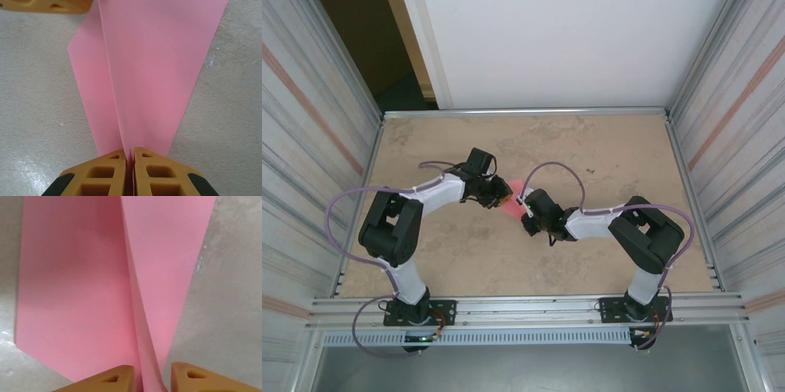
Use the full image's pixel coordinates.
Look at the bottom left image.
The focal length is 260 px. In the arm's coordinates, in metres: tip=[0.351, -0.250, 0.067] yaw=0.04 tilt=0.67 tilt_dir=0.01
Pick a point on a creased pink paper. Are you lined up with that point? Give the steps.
Creased pink paper: pixel (71, 253)
Spot straight below the gripper: (91, 315)
Offset right in the picture ≈ -0.005 m
Offset up in the picture ≈ 0.033 m
Picture right, in the arm's axes = (cos(yaw), sin(yaw)) = (cos(0.04), sin(0.04)) = (0.999, 0.040)
Picture up, in the arm's axes = (-sin(yaw), cos(yaw)) = (-0.040, 0.999)
Move = offset right × picture right + offset up × picture up = -0.005 × (0.999, 0.040) + 0.033 × (-0.040, 0.999) = (-0.006, 0.033) m
New position = tip + move = (0.351, -0.250) + (-0.006, 0.033) = (0.345, -0.217) m
Distance to move = √((-0.006)² + 0.033²) = 0.034 m
Lined up (within 0.02 m)? 0.034 ≥ 0.02, so no
